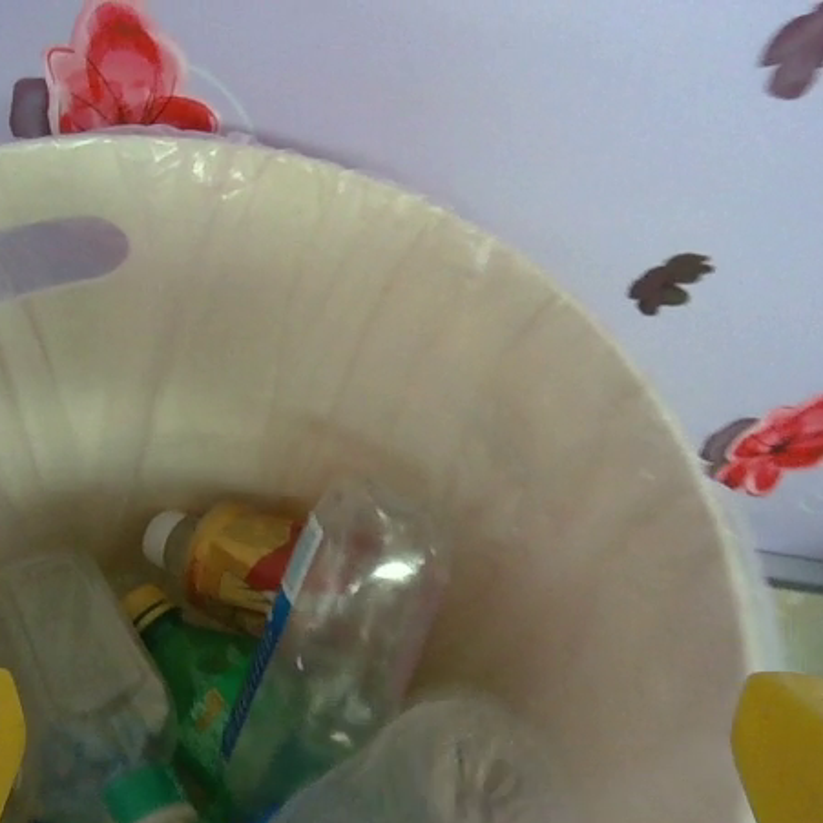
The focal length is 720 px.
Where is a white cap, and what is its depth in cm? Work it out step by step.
Position in the image: (166, 520)
Opposite edges: (151, 560), (170, 511)
Apparent span = √((170 - 151)² + (560 - 511)²) = 53 px
True span ≈ 2.7 cm
Distance = focal length · true span / apparent span = 720 · 2.7 / 53 = 36.7 cm
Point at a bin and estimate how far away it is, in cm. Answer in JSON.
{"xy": [57, 338], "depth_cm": 26.3}
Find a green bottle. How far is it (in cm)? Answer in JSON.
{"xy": [203, 665], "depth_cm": 32.3}
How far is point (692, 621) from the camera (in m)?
0.177
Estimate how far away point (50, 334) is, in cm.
26.0
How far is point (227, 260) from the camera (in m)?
0.256
